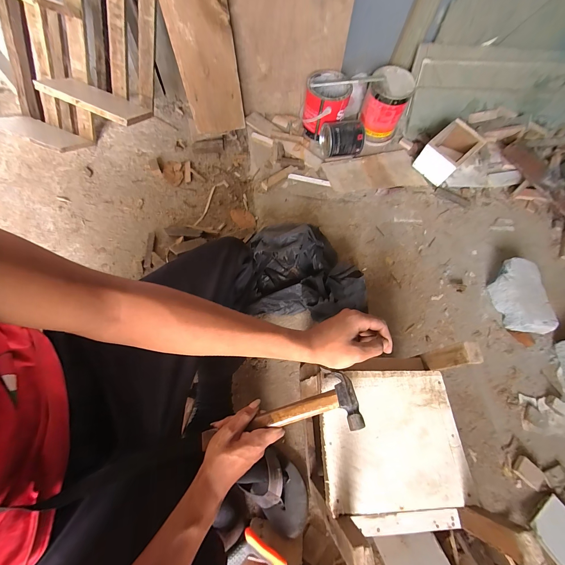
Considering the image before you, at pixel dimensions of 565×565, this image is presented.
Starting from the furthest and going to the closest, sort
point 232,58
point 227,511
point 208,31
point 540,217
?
point 540,217 > point 232,58 > point 208,31 > point 227,511

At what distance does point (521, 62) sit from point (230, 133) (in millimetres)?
1097

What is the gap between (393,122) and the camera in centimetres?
96.2

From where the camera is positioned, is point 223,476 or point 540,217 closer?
point 223,476

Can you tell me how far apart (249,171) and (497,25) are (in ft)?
3.192

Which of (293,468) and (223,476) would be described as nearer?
(223,476)

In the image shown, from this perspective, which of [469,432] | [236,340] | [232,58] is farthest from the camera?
[232,58]

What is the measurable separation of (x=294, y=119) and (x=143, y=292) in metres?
0.986

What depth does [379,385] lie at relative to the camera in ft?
1.449

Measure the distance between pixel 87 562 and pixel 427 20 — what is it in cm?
150.6

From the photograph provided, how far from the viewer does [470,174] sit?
967mm

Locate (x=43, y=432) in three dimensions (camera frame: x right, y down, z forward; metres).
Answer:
(-0.273, 0.171, 0.299)

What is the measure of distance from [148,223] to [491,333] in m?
1.102

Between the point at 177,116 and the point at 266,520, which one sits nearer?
the point at 266,520

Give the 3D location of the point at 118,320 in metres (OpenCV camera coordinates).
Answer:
(-0.173, 0.041, 0.277)

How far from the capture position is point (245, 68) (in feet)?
2.951

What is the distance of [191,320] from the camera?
303 millimetres

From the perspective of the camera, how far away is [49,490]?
296 mm

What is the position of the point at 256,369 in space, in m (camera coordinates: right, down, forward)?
(-0.069, 0.234, 0.705)

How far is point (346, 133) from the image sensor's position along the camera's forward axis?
881mm

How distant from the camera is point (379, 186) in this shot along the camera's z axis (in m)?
0.910

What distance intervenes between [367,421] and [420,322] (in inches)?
17.16

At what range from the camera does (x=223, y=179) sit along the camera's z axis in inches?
36.68
